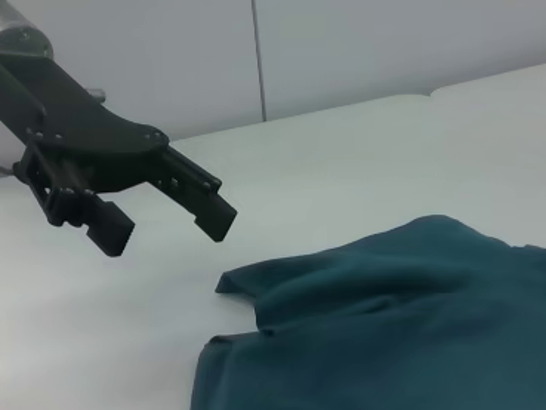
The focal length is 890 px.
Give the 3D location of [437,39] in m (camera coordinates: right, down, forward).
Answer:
(0.179, -0.181, 0.980)

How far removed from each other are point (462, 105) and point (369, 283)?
38.5cm

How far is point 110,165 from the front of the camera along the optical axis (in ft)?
1.568

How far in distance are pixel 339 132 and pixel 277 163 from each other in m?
0.093

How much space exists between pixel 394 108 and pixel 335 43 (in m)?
0.092

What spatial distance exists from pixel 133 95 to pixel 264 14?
0.155m

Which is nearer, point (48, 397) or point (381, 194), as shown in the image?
point (48, 397)

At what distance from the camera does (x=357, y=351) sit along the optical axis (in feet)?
1.779

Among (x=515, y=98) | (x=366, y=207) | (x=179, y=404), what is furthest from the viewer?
(x=515, y=98)

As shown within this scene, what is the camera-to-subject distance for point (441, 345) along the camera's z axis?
0.536m

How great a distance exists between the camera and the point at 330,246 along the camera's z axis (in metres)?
0.675

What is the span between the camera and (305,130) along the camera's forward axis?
2.980ft

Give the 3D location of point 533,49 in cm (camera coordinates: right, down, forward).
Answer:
(29.5, -17.7, 102.8)

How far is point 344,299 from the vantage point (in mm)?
594

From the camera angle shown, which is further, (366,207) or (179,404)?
(366,207)

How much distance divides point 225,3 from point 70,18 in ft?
0.501

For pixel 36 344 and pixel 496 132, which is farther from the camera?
pixel 496 132

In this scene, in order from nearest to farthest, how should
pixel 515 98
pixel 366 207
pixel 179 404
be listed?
pixel 179 404 → pixel 366 207 → pixel 515 98

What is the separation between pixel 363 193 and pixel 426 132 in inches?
5.85

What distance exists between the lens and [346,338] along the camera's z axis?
21.83 inches

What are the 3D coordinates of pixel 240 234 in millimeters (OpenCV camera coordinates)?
(-26, 23, 708)

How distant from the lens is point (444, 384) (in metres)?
0.503

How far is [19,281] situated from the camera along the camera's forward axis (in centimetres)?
67.3
